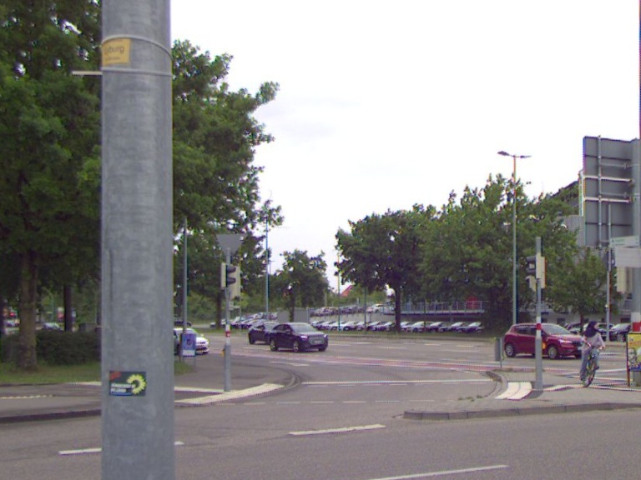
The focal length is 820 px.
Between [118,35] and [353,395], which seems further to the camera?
[353,395]

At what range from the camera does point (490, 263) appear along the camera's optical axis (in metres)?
62.0

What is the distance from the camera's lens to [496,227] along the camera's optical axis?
6319 cm

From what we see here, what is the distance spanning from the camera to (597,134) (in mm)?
21791

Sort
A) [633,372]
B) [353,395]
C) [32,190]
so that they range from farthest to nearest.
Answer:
[32,190] > [633,372] > [353,395]

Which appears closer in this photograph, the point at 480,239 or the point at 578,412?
the point at 578,412

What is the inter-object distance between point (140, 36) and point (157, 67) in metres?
0.08

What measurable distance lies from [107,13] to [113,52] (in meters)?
0.09

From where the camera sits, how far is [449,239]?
6451cm

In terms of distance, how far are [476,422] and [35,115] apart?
1457 cm

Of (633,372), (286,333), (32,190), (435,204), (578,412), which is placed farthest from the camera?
(435,204)

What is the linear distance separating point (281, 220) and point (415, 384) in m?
20.4

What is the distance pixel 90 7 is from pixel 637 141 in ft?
65.3

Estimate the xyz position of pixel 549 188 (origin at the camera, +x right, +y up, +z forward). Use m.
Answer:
(18.71, 4.01, 66.45)

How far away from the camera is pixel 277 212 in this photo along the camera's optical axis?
127ft

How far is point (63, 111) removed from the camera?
2284 centimetres

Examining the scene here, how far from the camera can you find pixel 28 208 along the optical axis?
1067 inches

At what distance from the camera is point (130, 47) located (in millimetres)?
2115

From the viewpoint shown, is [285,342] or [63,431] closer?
[63,431]

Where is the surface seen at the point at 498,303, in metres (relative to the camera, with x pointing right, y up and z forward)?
(14.49, -4.97, 65.50)

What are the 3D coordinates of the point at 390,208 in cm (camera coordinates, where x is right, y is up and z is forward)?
(626, 260, 7317)

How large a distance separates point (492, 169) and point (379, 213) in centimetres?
1046

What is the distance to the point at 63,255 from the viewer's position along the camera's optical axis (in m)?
25.8
